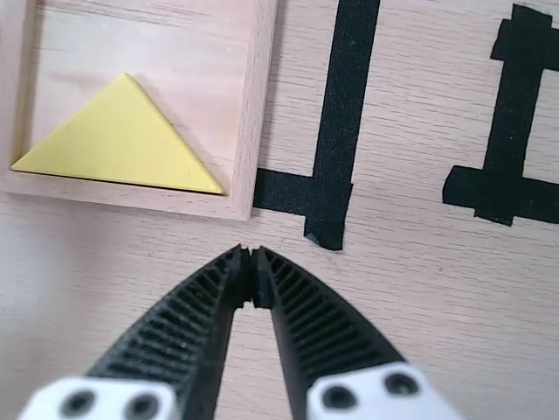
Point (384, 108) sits 0.186 m from the camera.
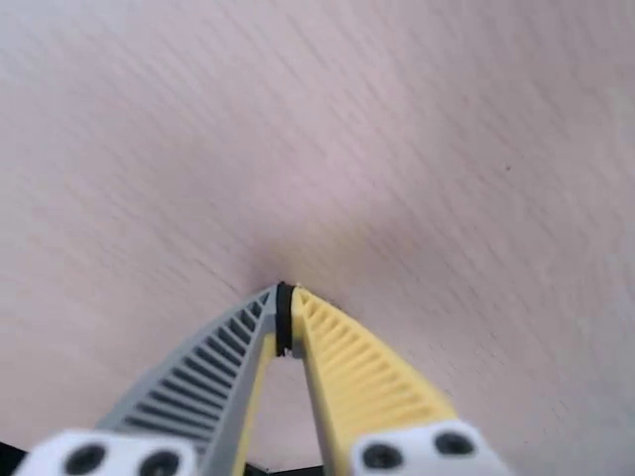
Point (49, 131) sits 0.088 m from the camera.
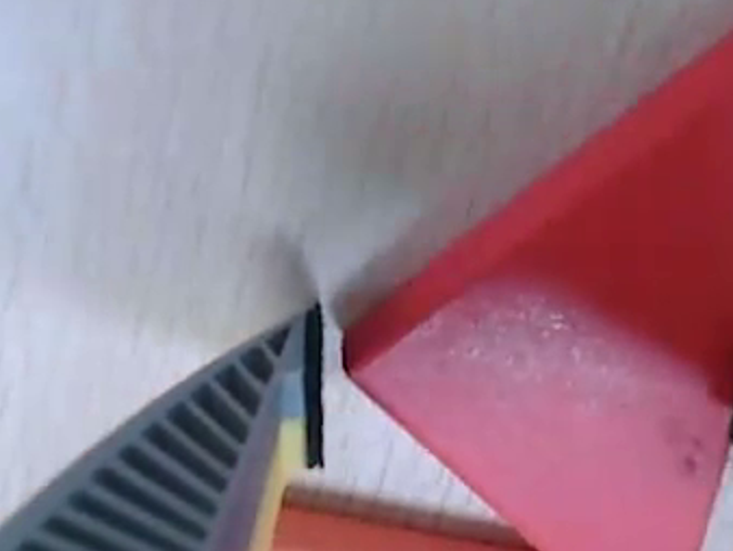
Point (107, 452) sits 0.098 m from the camera.
